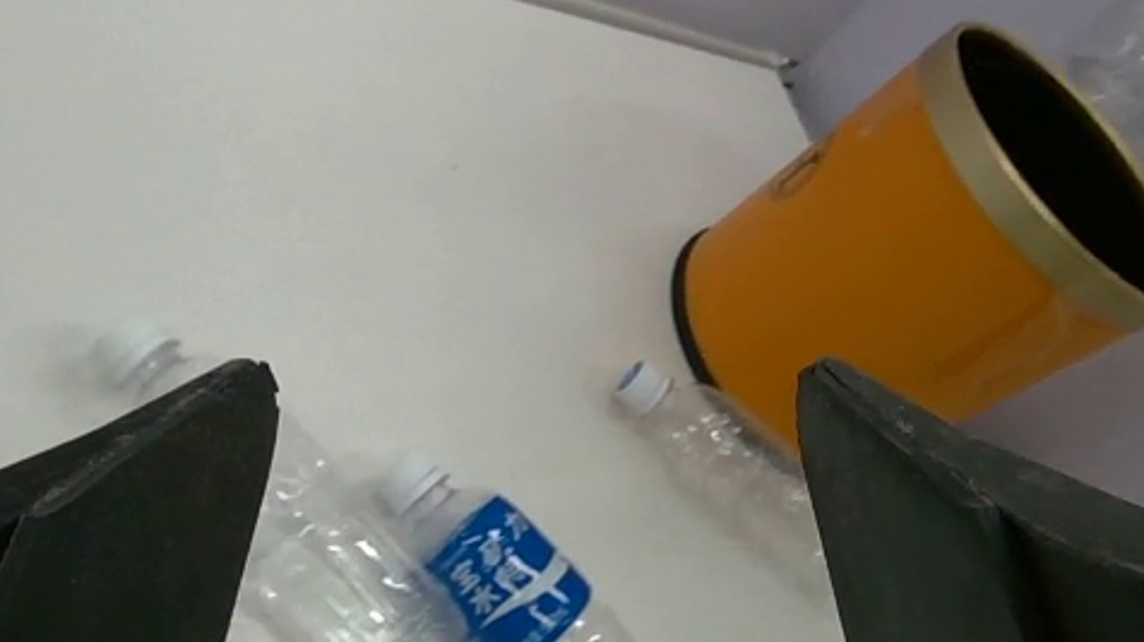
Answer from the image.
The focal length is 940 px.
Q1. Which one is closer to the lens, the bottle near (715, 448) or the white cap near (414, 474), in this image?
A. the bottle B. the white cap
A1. B

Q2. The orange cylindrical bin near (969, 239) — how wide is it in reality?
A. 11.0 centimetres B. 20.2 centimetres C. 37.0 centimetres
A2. B

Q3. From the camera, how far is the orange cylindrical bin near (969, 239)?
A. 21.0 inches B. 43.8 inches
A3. A

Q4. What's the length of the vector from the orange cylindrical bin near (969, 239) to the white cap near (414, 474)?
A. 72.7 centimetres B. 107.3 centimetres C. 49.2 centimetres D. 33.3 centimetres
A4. D

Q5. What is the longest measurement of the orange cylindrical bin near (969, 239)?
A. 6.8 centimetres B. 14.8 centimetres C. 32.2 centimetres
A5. C

